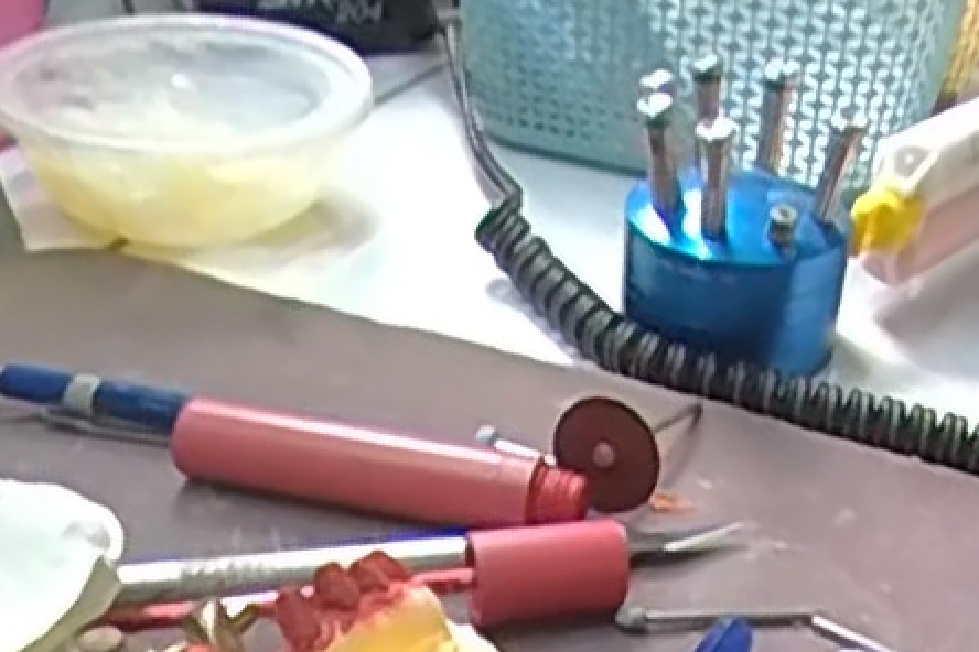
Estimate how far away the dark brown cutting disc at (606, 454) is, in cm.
31.7
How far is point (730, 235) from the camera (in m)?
0.350
